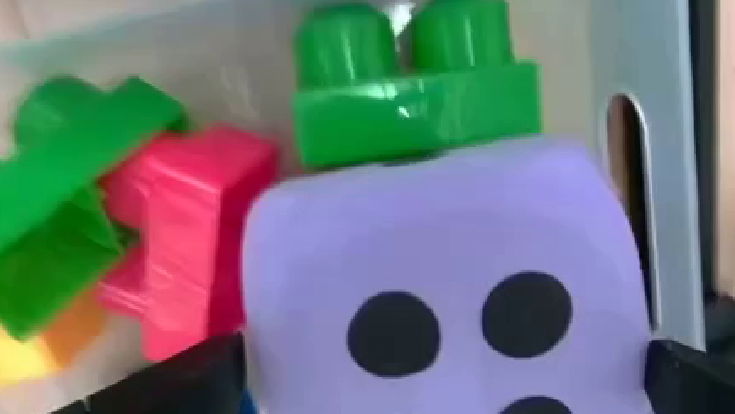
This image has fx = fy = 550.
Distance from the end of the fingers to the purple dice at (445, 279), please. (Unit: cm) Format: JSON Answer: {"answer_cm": 1.7}
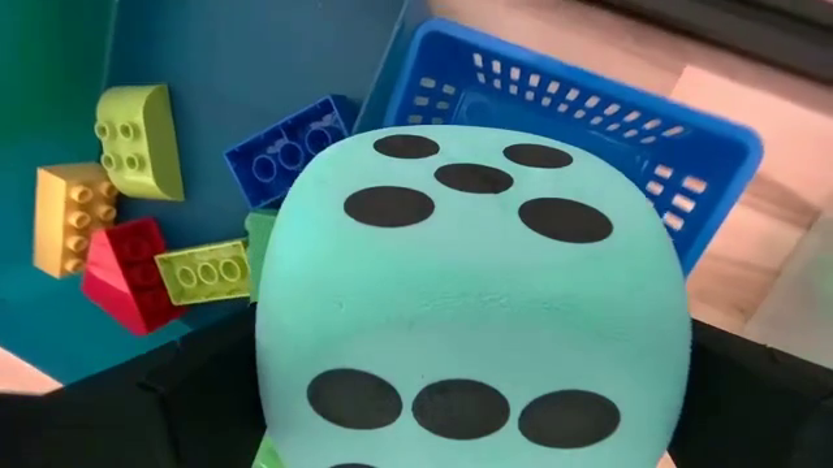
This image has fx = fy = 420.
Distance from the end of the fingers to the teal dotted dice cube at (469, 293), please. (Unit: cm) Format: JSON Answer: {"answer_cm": 4.2}
